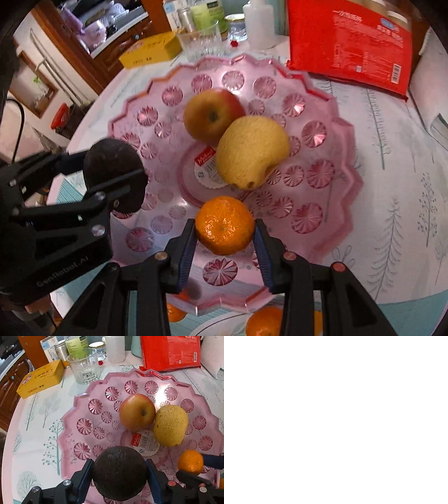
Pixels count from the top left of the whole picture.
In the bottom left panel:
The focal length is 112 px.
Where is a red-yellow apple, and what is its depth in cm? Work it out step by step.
Location: (137, 412)
Endpoints: (132, 394), (141, 430)
Apparent size = √((141 − 132)² + (430 − 394)²) = 37 px
True size ≈ 6.2 cm
Depth = focal length × true size ÷ apparent size = 112 × 6.2 ÷ 37 = 18.8 cm
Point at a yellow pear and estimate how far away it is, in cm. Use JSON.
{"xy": [171, 425], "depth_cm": 15.3}
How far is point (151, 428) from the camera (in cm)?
21.5
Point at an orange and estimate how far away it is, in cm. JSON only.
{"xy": [190, 461], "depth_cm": 11.9}
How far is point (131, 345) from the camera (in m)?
0.33
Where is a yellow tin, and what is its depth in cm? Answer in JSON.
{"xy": [41, 378], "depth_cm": 26.4}
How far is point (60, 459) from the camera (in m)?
0.20
